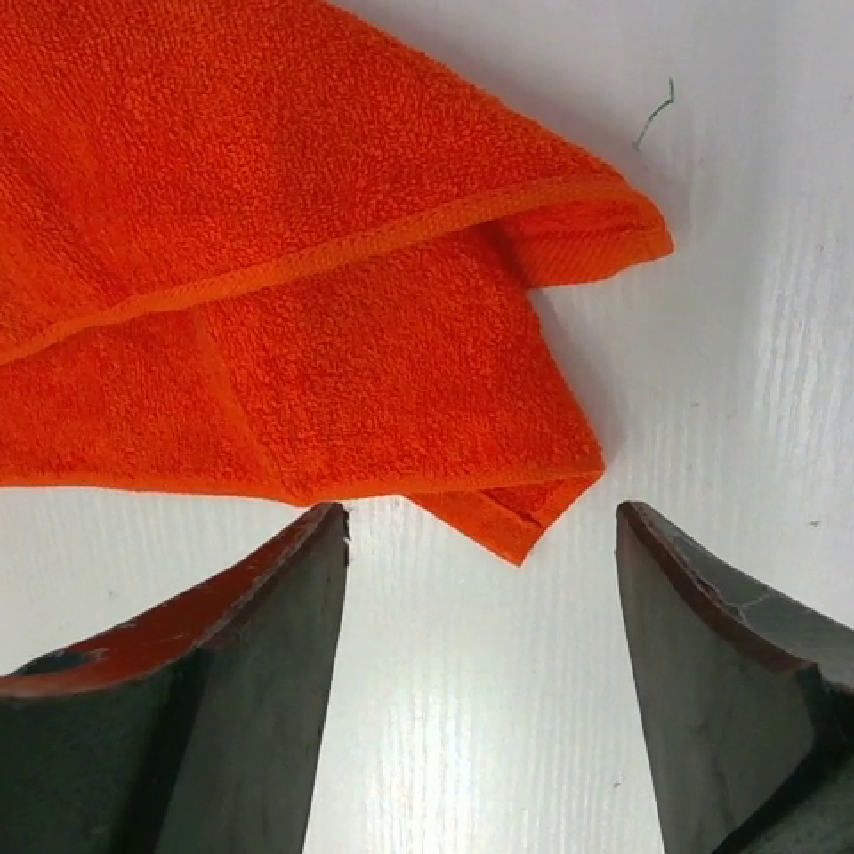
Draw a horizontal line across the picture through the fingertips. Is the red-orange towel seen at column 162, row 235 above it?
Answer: yes
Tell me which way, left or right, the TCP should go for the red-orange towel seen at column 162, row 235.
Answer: left
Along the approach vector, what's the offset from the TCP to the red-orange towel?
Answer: 77 mm
